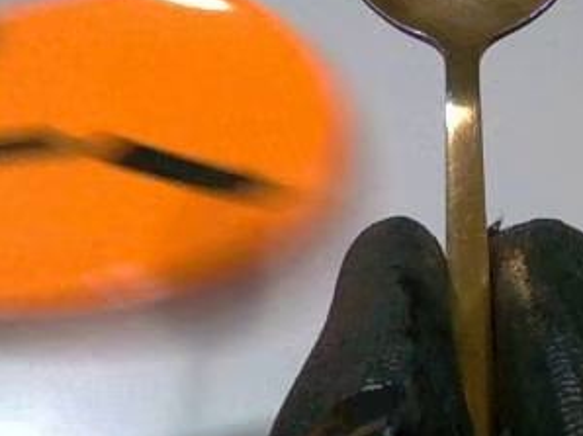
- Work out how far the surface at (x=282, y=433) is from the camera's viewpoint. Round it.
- Around 7cm.
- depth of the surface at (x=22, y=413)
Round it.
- That's 25cm.
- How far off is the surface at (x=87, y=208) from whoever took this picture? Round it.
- 31cm.
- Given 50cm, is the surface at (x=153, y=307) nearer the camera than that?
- Yes
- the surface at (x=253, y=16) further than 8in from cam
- Yes
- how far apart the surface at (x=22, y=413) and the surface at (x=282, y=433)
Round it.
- I'd say 20cm.
